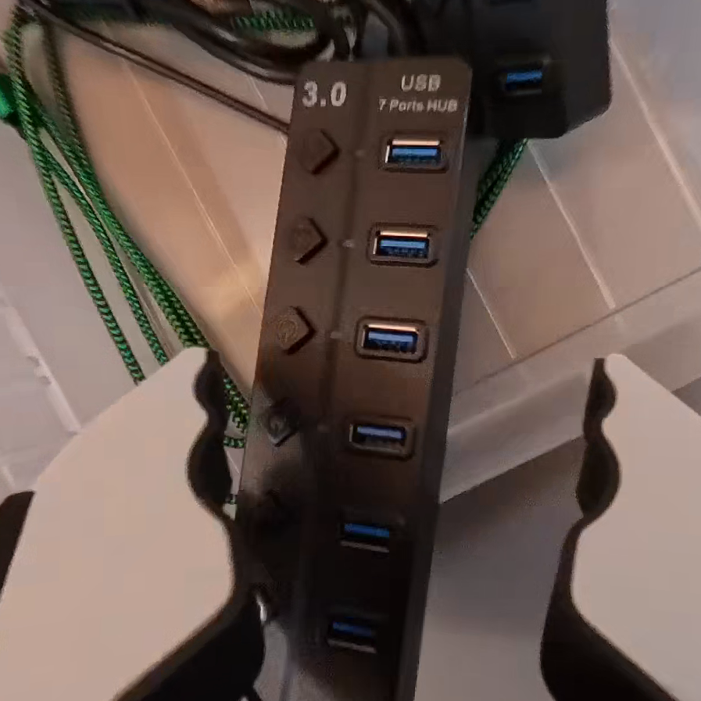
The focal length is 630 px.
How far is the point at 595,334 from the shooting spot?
0.195 meters

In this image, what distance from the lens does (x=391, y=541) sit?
137mm

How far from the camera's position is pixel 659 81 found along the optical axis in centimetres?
18.8

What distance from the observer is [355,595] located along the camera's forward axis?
0.138m

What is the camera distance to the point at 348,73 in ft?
0.523

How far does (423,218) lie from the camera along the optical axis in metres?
0.147

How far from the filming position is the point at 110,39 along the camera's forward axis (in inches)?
8.75
